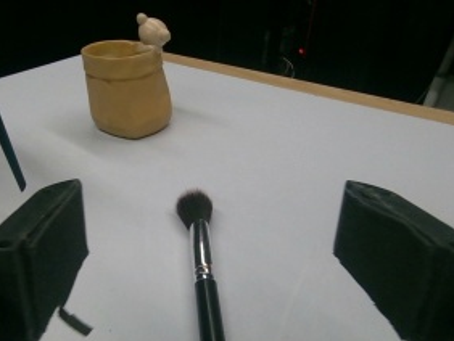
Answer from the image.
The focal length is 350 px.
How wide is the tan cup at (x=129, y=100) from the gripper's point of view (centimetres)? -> 7.4 centimetres
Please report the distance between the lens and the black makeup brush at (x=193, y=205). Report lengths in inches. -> 9.1 inches
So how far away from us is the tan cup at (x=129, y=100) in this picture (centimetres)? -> 32.2 centimetres
